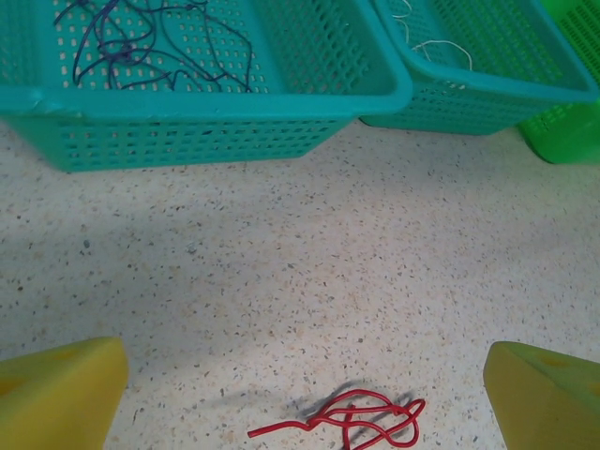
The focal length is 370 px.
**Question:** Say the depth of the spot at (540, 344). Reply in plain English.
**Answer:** Along the camera's viewing axis, the spot at (540, 344) is 32.7 cm out.

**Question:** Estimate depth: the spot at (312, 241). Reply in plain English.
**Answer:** From the lens, the spot at (312, 241) is about 28.9 cm away.

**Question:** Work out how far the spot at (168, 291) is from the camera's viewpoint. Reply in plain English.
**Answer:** The camera is separated from the spot at (168, 291) by 23.2 cm.

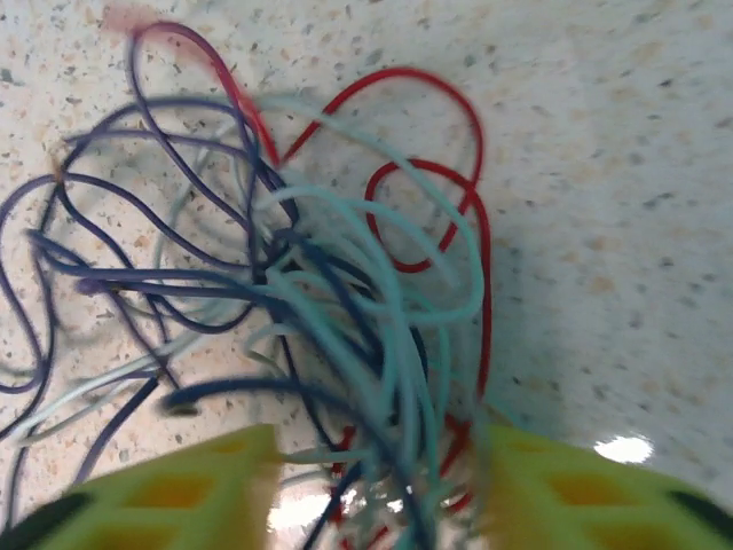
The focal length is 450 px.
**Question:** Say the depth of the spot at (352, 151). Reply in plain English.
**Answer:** Along the camera's viewing axis, the spot at (352, 151) is 10.2 cm out.

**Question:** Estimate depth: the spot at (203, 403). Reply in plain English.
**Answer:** From the lens, the spot at (203, 403) is about 11.4 cm away.

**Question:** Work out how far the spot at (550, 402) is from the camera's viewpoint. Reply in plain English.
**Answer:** The camera is separated from the spot at (550, 402) by 9.8 cm.

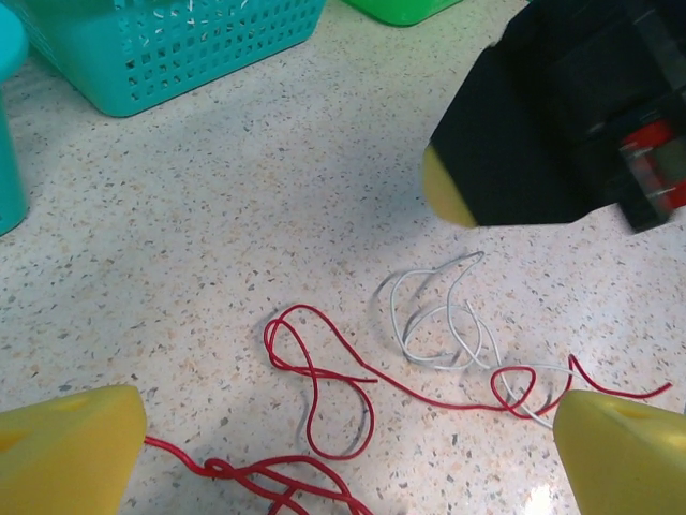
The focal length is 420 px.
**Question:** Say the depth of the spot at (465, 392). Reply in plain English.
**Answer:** Along the camera's viewing axis, the spot at (465, 392) is 21.5 cm out.

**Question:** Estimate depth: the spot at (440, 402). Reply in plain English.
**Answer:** From the lens, the spot at (440, 402) is about 20.8 cm away.

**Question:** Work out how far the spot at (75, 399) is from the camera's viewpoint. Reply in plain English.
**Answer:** The camera is separated from the spot at (75, 399) by 8.2 cm.

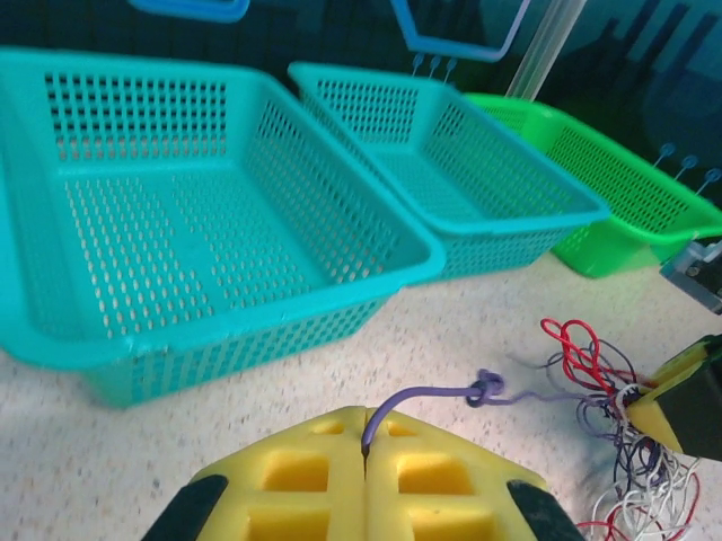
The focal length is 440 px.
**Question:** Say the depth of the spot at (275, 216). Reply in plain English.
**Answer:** Along the camera's viewing axis, the spot at (275, 216) is 46.1 cm out.

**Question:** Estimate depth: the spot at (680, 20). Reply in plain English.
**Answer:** From the lens, the spot at (680, 20) is about 62.5 cm away.

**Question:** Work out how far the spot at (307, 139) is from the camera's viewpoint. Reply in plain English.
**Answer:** The camera is separated from the spot at (307, 139) by 42.5 cm.

